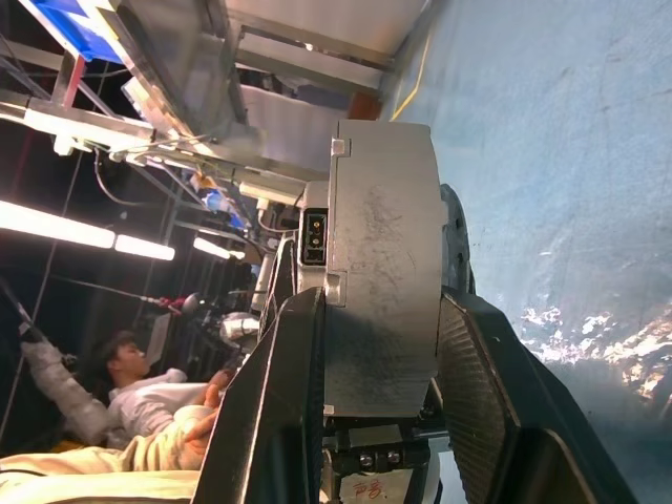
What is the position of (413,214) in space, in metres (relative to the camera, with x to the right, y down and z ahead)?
(0.019, -0.009, 0.096)

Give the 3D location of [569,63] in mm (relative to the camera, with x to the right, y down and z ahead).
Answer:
(146, -116, 251)

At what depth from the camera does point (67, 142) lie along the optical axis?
0.788 meters

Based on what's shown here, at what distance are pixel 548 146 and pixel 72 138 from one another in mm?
855

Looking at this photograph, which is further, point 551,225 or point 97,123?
point 97,123

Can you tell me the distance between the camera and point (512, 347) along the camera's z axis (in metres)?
0.071

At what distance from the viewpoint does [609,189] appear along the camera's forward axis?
191 mm

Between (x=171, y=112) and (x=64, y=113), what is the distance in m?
0.229

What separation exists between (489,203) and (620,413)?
0.598 ft

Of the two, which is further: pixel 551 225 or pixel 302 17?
pixel 302 17

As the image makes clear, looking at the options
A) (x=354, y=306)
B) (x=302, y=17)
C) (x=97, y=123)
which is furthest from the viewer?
(x=302, y=17)

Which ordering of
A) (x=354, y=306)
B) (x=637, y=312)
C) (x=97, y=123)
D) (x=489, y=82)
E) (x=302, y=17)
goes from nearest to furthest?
1. (x=354, y=306)
2. (x=637, y=312)
3. (x=489, y=82)
4. (x=97, y=123)
5. (x=302, y=17)

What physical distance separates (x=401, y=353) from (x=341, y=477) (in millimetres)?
59

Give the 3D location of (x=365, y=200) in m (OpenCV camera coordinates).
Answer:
(0.008, -0.012, 0.098)

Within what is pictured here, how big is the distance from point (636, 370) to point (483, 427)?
0.126 meters

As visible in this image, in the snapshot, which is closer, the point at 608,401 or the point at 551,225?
the point at 608,401

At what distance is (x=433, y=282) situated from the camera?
0.091 metres

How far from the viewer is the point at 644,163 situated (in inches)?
6.90

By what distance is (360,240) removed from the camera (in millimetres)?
94

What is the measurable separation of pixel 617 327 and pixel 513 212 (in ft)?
0.385

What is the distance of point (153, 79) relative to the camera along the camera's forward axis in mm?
619

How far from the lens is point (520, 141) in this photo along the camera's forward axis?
0.947ft

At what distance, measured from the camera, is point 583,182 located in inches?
8.31
